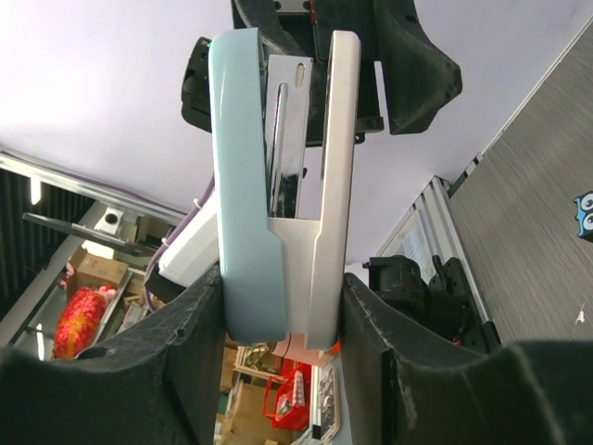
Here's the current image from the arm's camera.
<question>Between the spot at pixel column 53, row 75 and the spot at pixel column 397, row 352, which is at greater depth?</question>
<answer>The spot at pixel column 53, row 75</answer>
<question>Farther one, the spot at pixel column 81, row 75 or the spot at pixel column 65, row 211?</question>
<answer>The spot at pixel column 65, row 211</answer>
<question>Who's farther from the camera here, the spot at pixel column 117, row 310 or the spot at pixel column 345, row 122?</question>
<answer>The spot at pixel column 117, row 310</answer>
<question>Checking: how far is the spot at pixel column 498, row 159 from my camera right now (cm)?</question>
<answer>Approx. 60.4 centimetres</answer>
